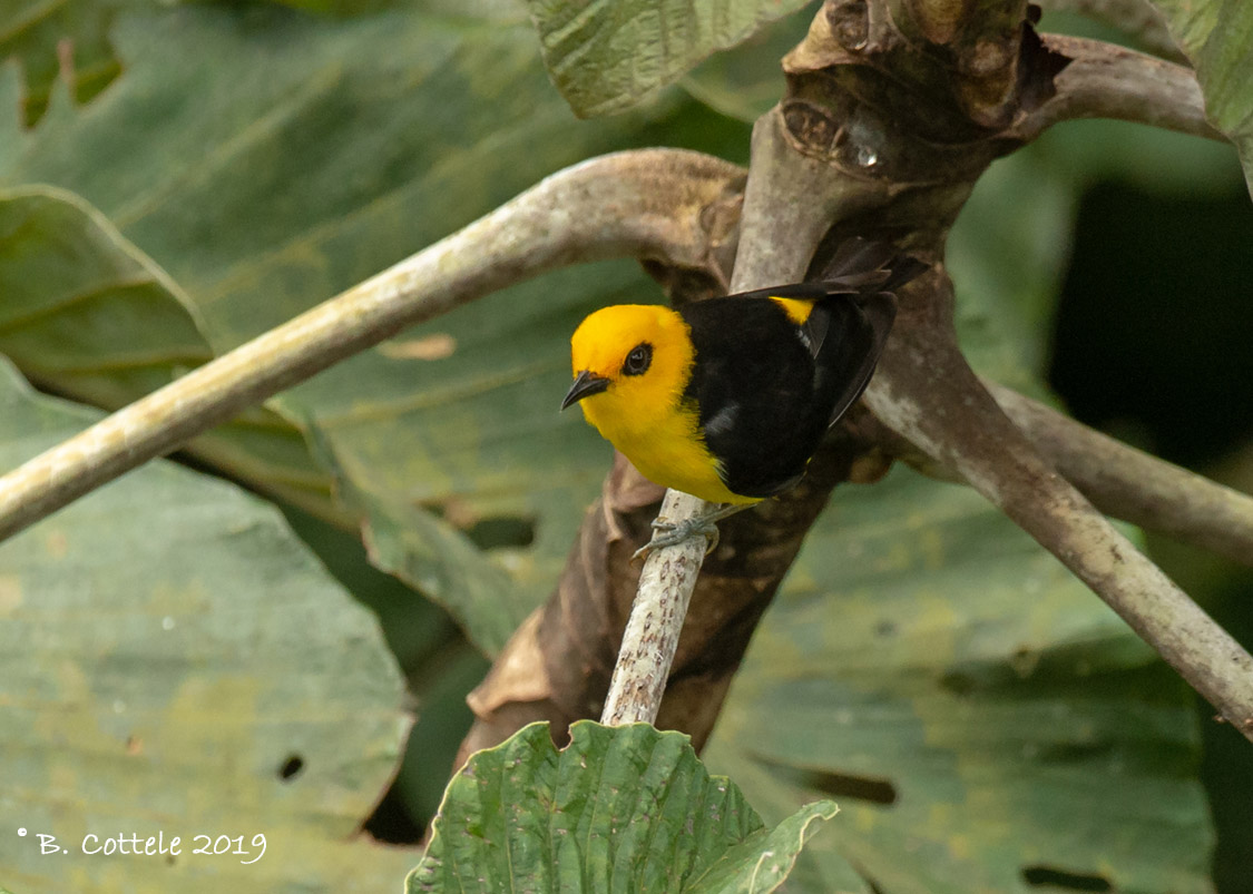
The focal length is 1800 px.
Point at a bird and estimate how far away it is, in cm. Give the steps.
Location: (737, 379)
Opposite edges: (607, 439), (924, 268)
Size in pixels = √((924 − 607)² + (439 − 268)²) = 360 px
True size ≈ 10.4 cm
Distance from the camera = focal length × true size / size in pixels = 1800 × 10.4 / 360 = 52.0 cm
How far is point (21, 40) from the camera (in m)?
0.75
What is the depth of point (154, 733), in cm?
61.8
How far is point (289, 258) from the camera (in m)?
0.75
